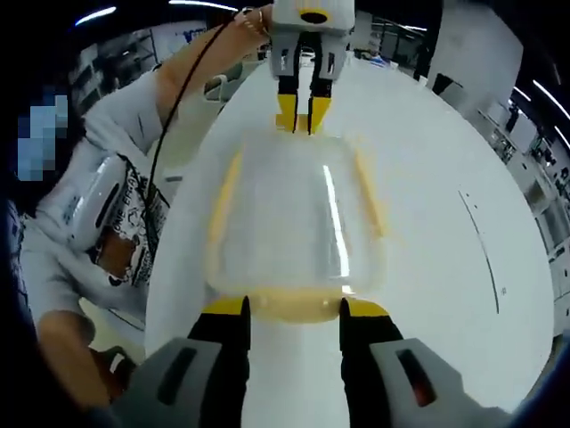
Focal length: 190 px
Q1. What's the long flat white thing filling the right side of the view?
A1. A white tabletop

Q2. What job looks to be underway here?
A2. Gripping and moving a clear container

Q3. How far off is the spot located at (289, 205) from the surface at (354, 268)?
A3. 0.112 meters

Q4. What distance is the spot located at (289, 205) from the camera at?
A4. 0.241 meters

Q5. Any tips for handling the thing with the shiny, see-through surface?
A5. Grip gently, keep it level

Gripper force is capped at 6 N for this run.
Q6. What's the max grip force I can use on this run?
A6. The grip force is capped at 6 N.

